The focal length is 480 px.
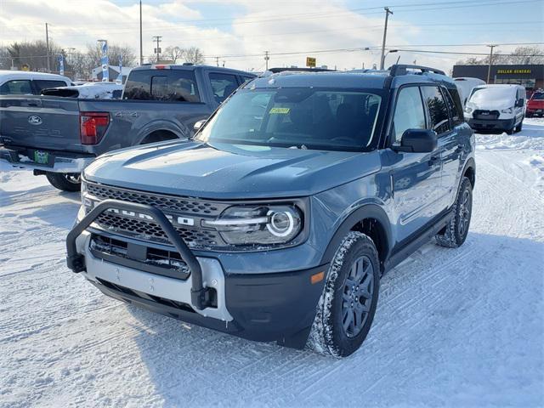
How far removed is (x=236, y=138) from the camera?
4.17 m

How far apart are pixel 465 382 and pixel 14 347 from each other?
9.79 ft

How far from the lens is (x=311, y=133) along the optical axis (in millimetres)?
3938

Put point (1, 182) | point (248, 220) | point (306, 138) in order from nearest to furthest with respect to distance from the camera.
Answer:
point (248, 220) < point (306, 138) < point (1, 182)

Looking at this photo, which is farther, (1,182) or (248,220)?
(1,182)

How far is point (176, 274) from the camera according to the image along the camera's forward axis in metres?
2.77

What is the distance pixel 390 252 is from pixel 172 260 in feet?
5.87

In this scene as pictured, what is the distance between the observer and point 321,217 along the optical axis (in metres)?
2.85

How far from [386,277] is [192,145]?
2.26 m

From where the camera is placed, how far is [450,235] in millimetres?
5496

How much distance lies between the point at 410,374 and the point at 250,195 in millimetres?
1585

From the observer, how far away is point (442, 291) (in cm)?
437

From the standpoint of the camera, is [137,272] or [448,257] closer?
[137,272]

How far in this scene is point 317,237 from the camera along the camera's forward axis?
2.81m

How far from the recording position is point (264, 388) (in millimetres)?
2936

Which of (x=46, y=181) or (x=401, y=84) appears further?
(x=46, y=181)

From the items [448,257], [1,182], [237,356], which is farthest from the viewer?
[1,182]

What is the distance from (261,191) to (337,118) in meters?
1.52

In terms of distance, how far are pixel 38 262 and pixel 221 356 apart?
8.34 feet

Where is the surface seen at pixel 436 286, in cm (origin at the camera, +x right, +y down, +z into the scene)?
(154, 77, 451)

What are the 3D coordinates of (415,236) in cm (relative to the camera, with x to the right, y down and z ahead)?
(129, 30, 434)

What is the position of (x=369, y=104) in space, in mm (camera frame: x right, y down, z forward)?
(798, -819, 3945)

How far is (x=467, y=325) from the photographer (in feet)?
12.3
